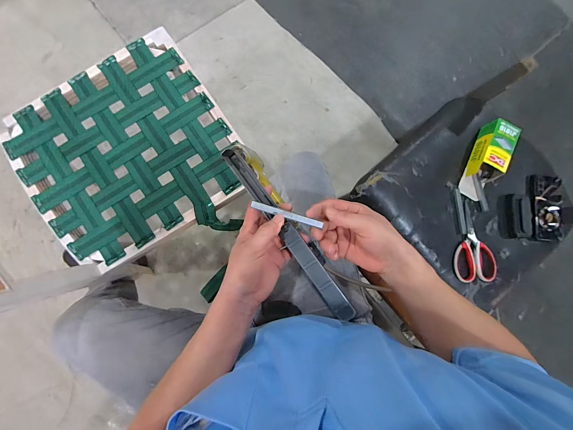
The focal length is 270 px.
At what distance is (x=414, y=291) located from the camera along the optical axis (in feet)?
1.257

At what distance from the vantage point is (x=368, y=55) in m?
1.180

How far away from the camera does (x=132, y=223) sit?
60.3 cm

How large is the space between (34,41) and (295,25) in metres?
1.062

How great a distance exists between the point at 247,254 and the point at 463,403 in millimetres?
260

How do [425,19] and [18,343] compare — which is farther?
[425,19]

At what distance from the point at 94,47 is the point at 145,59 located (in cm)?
70.2

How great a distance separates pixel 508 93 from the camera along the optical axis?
1.204m

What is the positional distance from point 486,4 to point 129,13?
5.403ft

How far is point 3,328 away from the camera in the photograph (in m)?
0.942

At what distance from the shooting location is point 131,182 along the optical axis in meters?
0.615

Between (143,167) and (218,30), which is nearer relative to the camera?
(143,167)

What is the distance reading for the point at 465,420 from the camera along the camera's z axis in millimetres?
206

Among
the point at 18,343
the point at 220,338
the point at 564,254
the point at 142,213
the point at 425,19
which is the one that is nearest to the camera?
the point at 220,338

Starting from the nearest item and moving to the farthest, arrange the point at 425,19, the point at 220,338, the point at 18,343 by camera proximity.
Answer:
the point at 220,338
the point at 18,343
the point at 425,19

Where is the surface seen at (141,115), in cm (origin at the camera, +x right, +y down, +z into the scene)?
(-34.5, -23.7, 62.9)

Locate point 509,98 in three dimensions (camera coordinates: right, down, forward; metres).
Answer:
(1.010, -0.528, 1.199)

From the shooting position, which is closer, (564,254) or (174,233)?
(174,233)

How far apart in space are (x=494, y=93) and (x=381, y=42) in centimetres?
72.5

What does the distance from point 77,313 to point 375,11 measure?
153.7 cm

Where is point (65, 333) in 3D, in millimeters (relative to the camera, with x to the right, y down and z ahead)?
(-419, 225, 504)

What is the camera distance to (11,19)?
1054 millimetres

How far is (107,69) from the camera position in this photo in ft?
2.080
